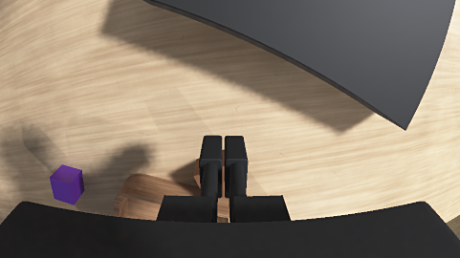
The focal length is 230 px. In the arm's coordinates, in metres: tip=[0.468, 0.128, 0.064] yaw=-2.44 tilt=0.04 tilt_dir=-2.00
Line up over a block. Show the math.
Block: at (67, 184)
Going straight down, the gripper lands at: (220, 113)
Offset right in the image ≈ -0.139 m
Offset up in the image ≈ -0.054 m
Image right, in the arm's axes = (cos(yaw), sin(yaw)) = (cos(-2.44), sin(-2.44)) = (-0.764, -0.645)
Image up, in the arm's axes = (-sin(yaw), cos(yaw)) = (0.645, -0.764)
Move = offset right * image right + offset up * image up = -0.139 * (-0.764, -0.645) + (-0.054) * (0.645, -0.764) = (0.071, 0.131) m
New position = tip + move = (0.468, 0.128) + (0.071, 0.131) = (0.539, 0.259) m
Distance to move = sqrt(0.071^2 + 0.131^2) = 0.149 m
Lined up before the move (within 0.02 m)? 0.149 >= 0.02, so no
